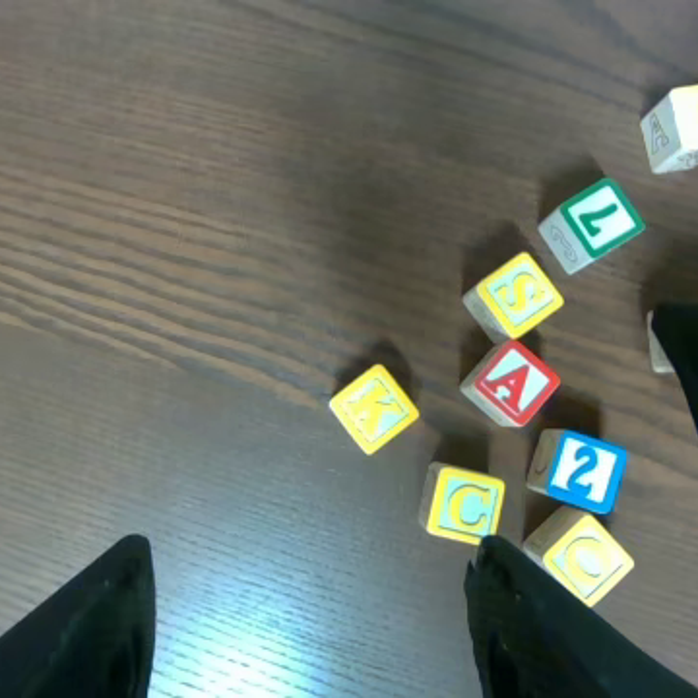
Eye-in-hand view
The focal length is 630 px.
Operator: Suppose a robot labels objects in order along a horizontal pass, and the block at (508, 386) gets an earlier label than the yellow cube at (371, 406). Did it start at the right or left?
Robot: right
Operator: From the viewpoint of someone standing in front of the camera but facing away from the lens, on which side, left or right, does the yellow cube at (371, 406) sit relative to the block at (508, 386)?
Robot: left
